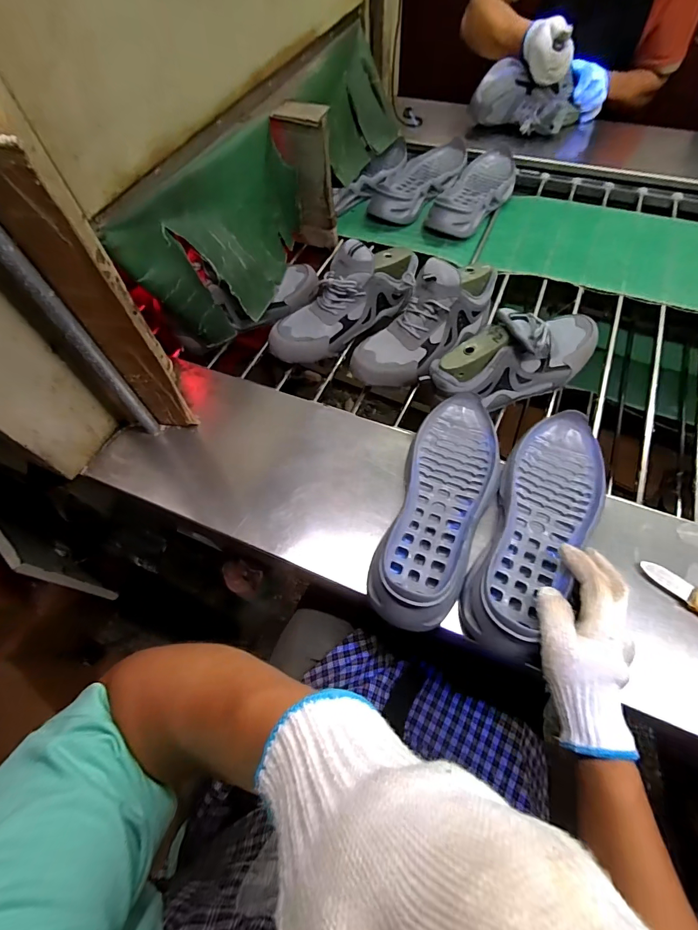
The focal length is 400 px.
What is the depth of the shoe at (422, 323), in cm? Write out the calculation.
Edge pixels: (477, 267), (379, 387)
Physical span parallel to the image plane ≈ 24.0 cm
Apparent span = √((477 - 379)² + (387 - 267)²) = 155 px
Distance from the camera = focal length × physical span / apparent span = 400 × 24.0 / 155 = 61.9 cm
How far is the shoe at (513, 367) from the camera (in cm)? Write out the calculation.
Edge pixels: (432, 383), (597, 325)
Physical span parallel to the image plane ≈ 25.9 cm
Apparent span = √((597 - 432)² + (383 - 325)²) = 175 px
Distance from the camera = focal length × physical span / apparent span = 400 × 25.9 / 175 = 59.2 cm
